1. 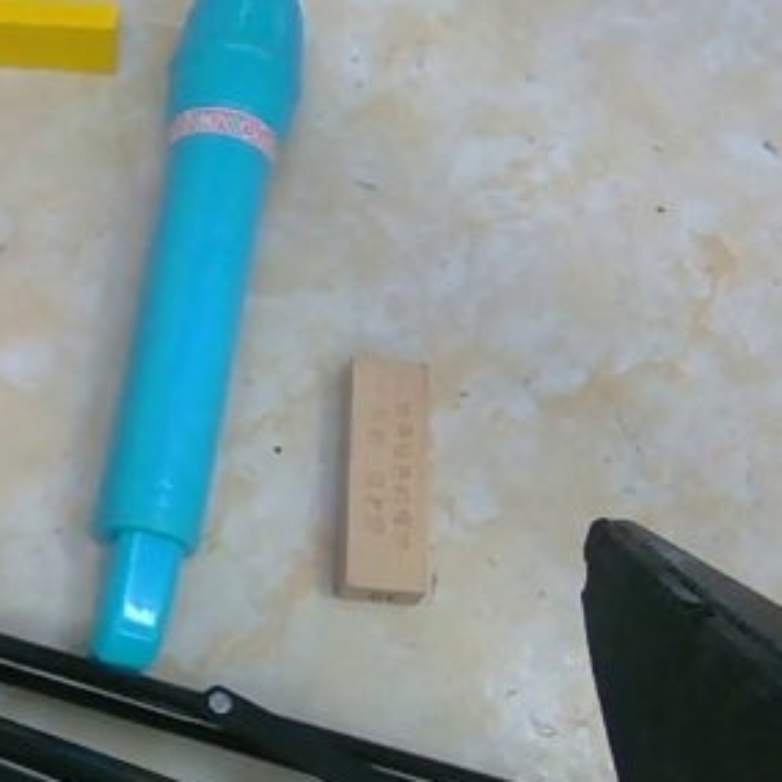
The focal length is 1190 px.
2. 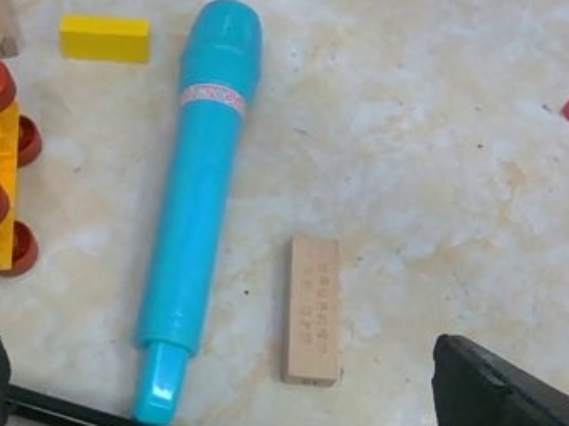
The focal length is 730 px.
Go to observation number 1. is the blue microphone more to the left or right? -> left
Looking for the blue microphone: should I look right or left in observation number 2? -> left
